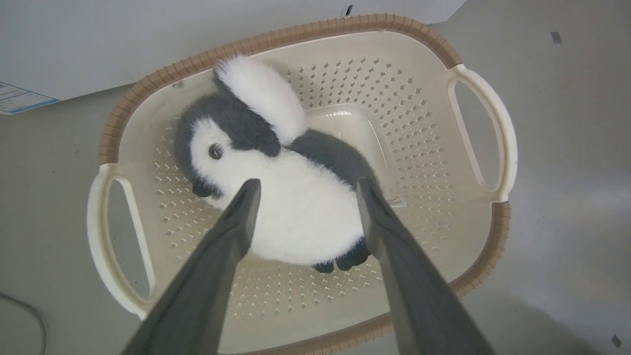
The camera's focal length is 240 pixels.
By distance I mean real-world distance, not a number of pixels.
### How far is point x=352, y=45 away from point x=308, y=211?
About 155 mm.

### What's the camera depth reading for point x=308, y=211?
Somewhere near 206 mm.

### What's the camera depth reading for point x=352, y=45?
The camera is 218 mm from point x=352, y=45.

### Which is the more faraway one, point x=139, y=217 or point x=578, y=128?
That would be point x=578, y=128.

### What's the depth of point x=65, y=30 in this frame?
About 204 mm from the camera.

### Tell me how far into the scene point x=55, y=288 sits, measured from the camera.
It's 328 mm away.

